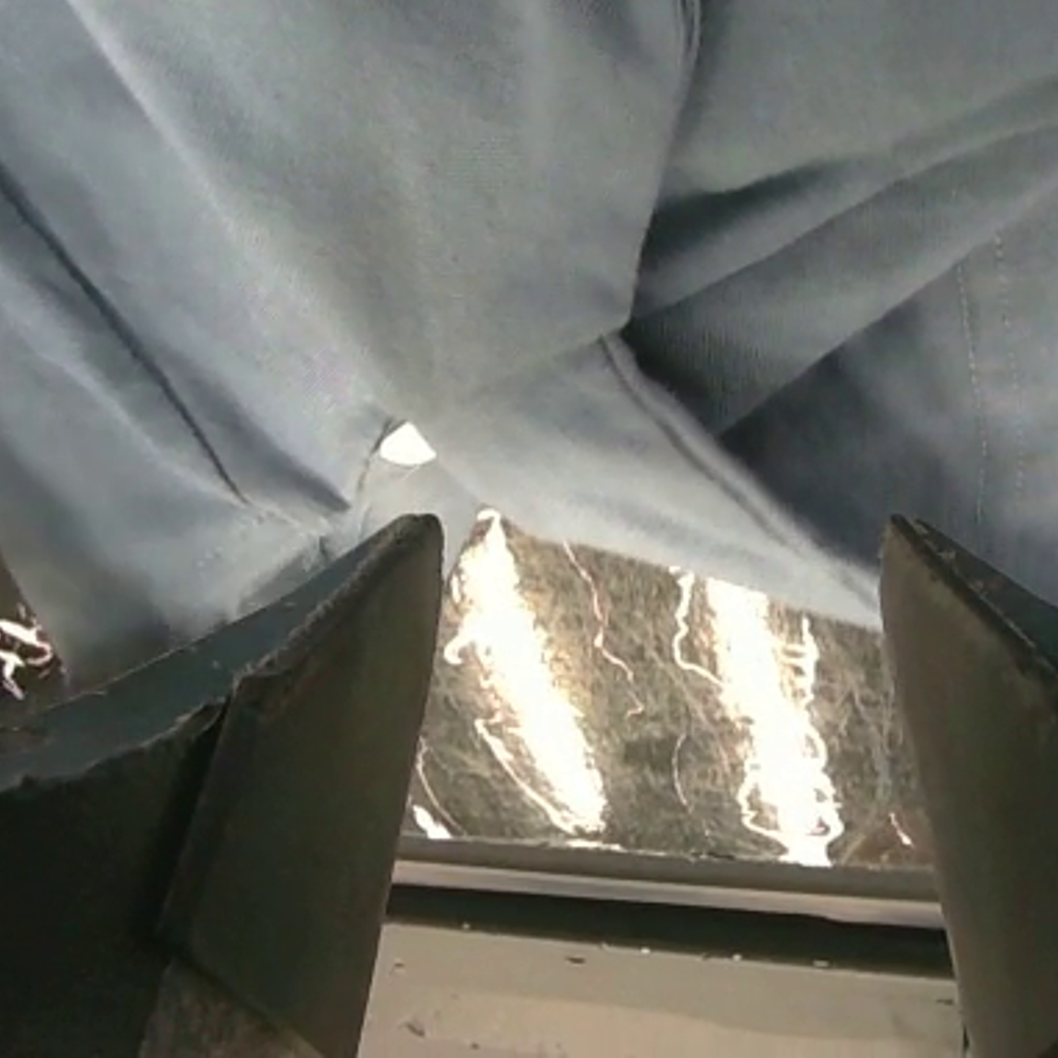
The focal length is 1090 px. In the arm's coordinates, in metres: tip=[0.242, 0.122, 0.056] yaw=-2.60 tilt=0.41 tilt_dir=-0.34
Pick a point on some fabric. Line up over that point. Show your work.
Fabric: pixel (606, 106)
Going straight down, the gripper lands at: (682, 486)
Offset right in the image ~ -0.007 m
Offset up in the image ~ 0.059 m
Image right, in the arm's axes = (cos(yaw), sin(yaw)) = (cos(-2.60), sin(-2.60)) = (-0.857, -0.516)
Image up, in the arm's axes = (-sin(yaw), cos(yaw)) = (0.516, -0.857)
Move = offset right * image right + offset up * image up = -0.007 * (-0.857, -0.516) + 0.059 * (0.516, -0.857) = (0.036, -0.047) m
Goal = tip + move = (0.242, 0.122) + (0.036, -0.047) = (0.278, 0.075) m
Distance to move = sqrt(0.036**2 + (-0.047)**2) = 0.059 m
Lined up already (within 0.02 m)? 0.059 >= 0.02, so no
